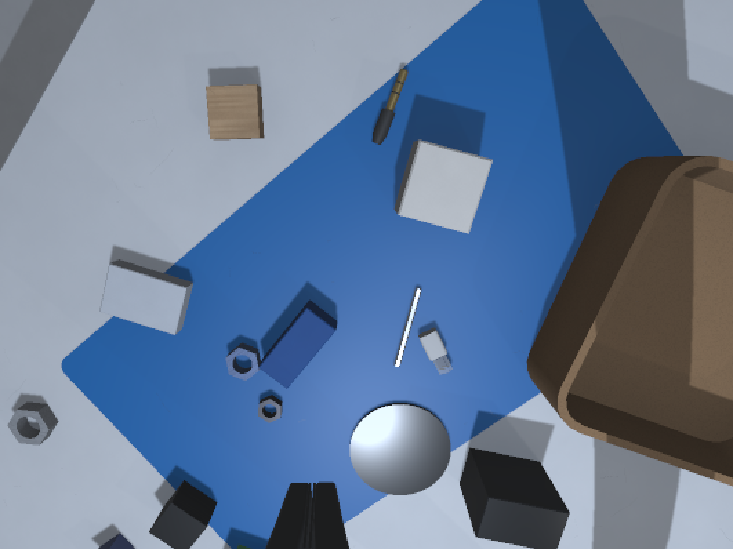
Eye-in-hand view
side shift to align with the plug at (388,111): 1.7 in to the right
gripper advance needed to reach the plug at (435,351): 11.8 in
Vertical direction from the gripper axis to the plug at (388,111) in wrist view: up
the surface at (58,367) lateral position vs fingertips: 9.3 in to the left
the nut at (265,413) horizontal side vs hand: left
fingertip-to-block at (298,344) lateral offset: 1.0 in to the left
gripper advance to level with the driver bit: 12.2 in
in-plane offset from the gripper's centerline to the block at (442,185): 3.0 in to the right, 2.8 in up
